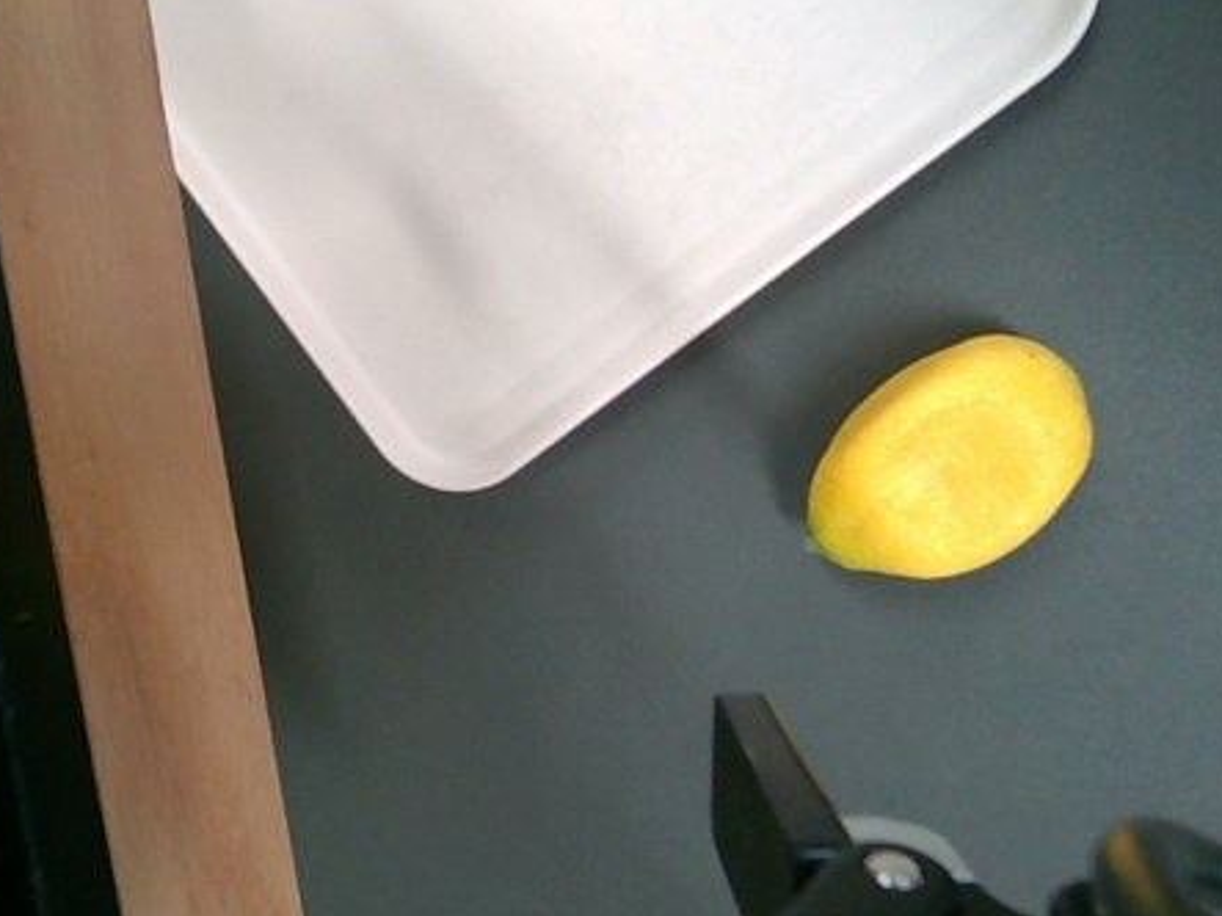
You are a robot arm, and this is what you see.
The estimated length of the yellow lemon at column 961, row 456 is 8.2 centimeters.
To fit around the yellow lemon at column 961, row 456, the fingers should spread 5.6 centimeters.
The distance from the camera to the yellow lemon at column 961, row 456 is 29.1 centimeters.
